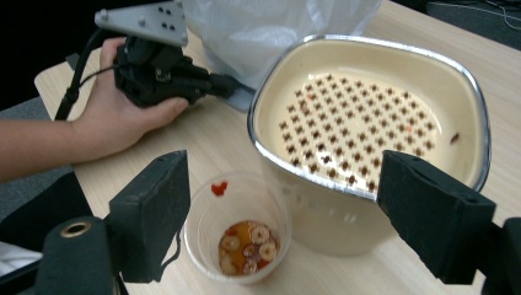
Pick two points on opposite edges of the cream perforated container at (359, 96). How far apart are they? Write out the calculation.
Real size ≈ 15.8 cm
Edge pixels: (267, 178), (473, 79)
Size in the image = sqrt((473 - 267)^2 + (178 - 79)^2) = 229 px
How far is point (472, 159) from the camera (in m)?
0.155
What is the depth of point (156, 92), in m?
0.265
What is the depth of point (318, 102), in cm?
21.3
